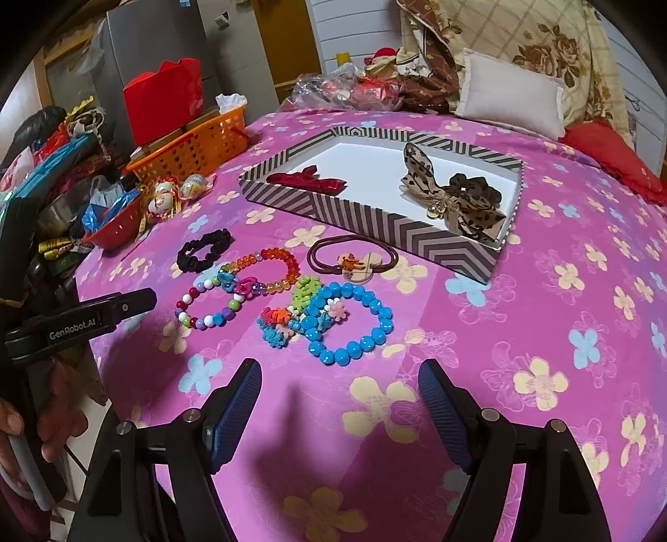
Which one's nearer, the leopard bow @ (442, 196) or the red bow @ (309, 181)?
the leopard bow
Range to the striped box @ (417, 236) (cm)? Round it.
19 cm
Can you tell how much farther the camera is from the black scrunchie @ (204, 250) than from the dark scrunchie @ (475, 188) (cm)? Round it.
6 cm
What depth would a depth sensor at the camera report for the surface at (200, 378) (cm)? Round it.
17 cm
